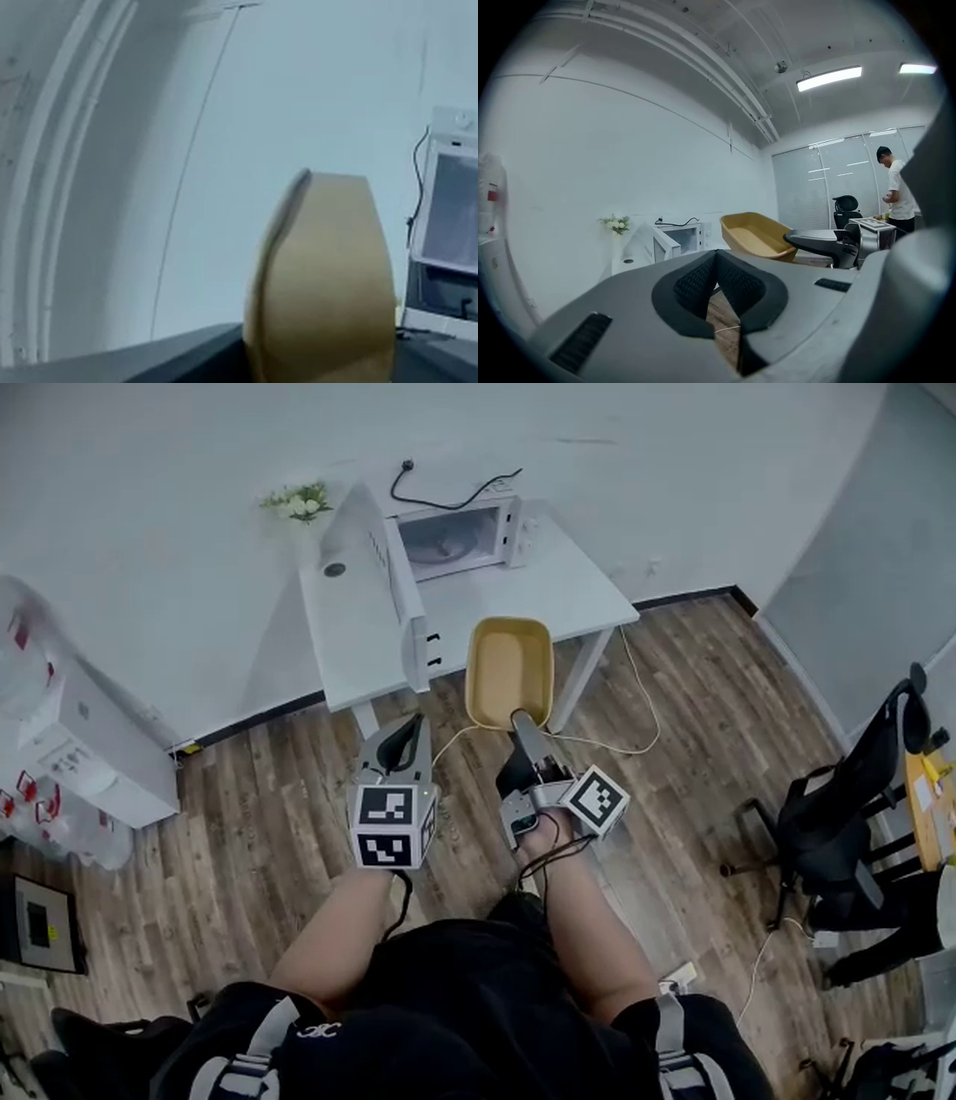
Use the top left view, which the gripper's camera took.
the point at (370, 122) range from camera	1.1 meters
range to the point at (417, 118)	1.0 meters
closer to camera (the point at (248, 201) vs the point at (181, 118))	the point at (248, 201)
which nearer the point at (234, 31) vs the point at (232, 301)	the point at (232, 301)
